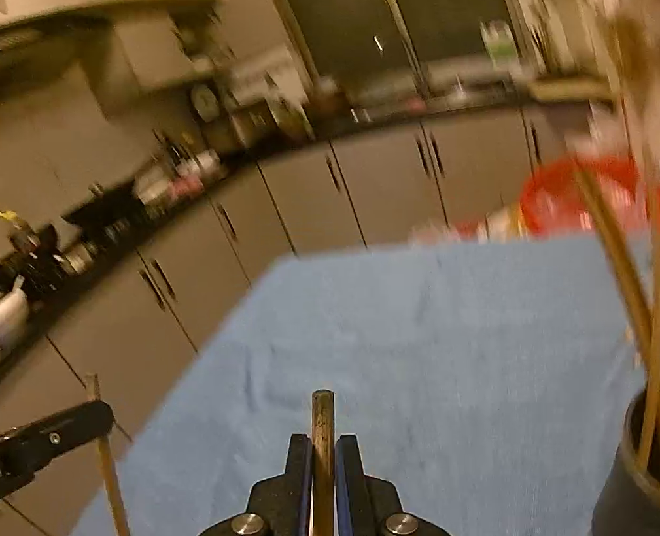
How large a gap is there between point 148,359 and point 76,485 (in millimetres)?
442

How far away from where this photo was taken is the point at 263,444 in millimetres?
336

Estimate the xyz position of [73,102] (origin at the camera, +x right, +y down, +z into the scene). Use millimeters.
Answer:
(-1109, -797, 1426)

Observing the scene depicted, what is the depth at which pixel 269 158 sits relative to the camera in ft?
5.475

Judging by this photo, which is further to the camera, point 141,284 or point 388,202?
point 388,202

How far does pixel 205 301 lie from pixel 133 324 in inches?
12.54

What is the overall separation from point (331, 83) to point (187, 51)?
805 millimetres

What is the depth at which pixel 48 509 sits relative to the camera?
2.287 ft

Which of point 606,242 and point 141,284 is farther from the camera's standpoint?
point 141,284

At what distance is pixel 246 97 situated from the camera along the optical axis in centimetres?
211.7

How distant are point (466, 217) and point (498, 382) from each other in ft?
4.178

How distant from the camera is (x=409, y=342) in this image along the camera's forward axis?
0.402 metres

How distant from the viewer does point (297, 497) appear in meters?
0.079

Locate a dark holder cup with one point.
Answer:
(645, 524)

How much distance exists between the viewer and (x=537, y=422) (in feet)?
0.877

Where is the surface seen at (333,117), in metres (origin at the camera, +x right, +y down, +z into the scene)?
(0.023, -0.729, 1.842)

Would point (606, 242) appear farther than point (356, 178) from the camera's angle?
No

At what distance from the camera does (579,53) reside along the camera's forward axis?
1217 mm
